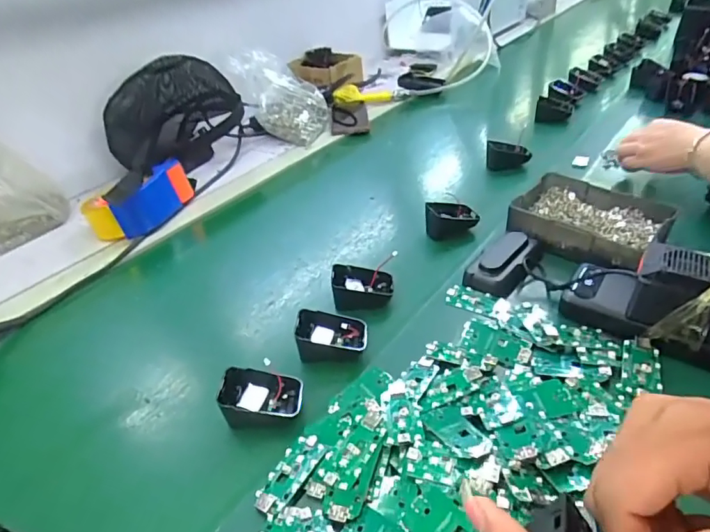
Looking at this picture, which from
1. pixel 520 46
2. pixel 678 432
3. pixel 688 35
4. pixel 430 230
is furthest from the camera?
pixel 520 46

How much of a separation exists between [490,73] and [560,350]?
0.95 meters

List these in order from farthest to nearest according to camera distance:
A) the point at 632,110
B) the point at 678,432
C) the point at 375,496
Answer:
the point at 632,110 → the point at 375,496 → the point at 678,432

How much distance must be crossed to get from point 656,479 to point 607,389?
0.25 m

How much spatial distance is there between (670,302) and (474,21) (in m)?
1.06

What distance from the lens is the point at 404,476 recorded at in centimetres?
35.0

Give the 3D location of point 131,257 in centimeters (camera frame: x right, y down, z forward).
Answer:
(-32.0, -1.2, 69.1)

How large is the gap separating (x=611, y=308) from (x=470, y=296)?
0.13m

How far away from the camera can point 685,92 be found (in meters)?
0.90

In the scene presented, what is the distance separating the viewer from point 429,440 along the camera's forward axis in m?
0.37

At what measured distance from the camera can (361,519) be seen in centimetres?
33.3

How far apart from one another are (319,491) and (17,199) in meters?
0.67

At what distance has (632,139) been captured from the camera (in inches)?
26.34

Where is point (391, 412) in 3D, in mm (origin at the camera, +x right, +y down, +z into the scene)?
(30, 120, 397)

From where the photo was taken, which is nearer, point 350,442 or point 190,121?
point 350,442

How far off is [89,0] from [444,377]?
5.698 ft

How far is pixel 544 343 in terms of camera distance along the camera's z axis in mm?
455

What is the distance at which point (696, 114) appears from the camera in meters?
0.88

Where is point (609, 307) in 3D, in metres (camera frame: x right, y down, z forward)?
(0.242, 0.040, 0.461)

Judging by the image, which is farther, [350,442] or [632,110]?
[632,110]

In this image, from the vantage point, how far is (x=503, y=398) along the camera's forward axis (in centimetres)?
40.0

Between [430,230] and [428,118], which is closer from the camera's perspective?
[430,230]

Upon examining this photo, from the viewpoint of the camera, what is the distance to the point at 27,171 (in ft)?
2.48
